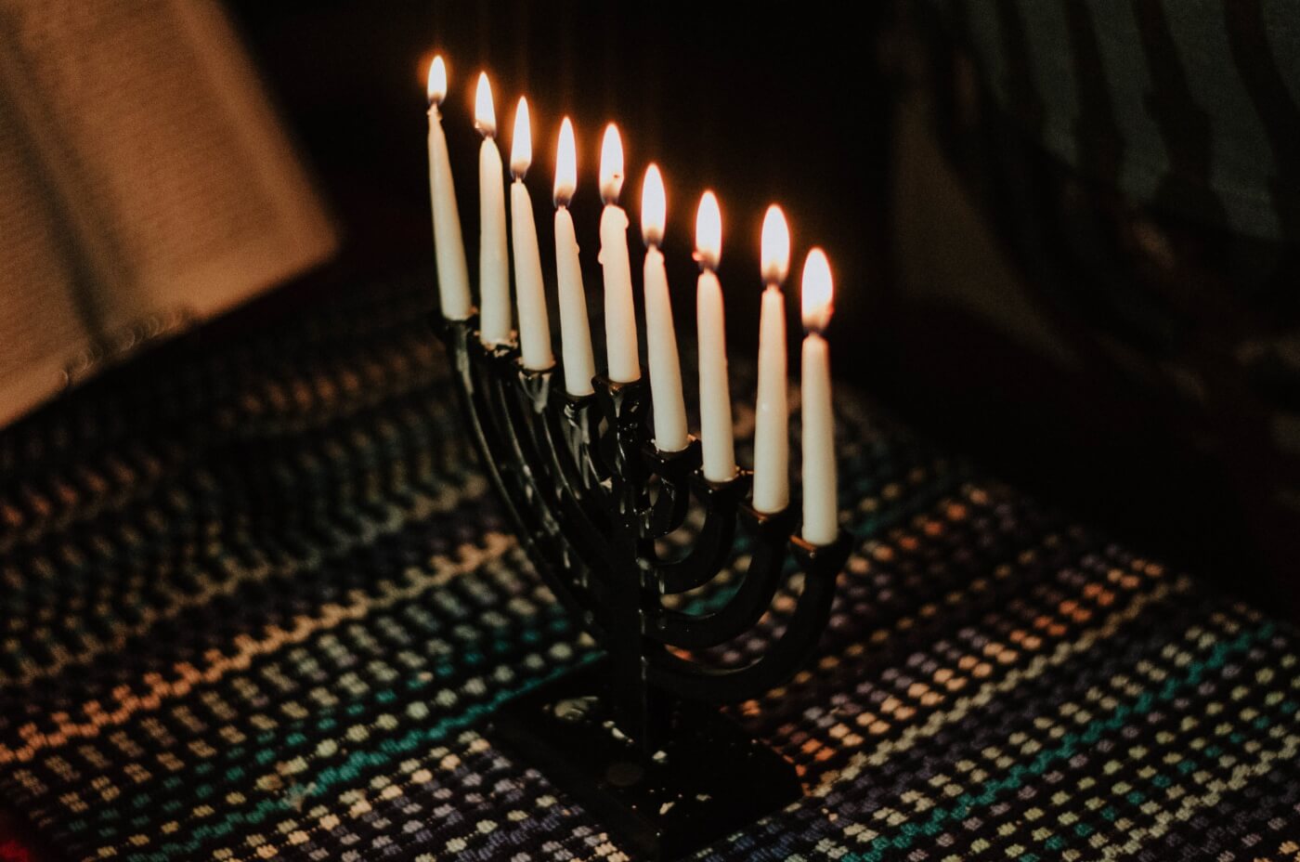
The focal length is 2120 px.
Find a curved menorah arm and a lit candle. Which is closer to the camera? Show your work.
Curved menorah arm: at (510, 467), depth ~ 98.5 cm
Lit candle: at (771, 371), depth ~ 80.8 cm
Compare the depths: 80.8 < 98.5
Closer to the camera: lit candle
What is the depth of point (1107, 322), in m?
1.31
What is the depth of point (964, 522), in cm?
114.9
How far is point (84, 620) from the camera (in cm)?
109.9
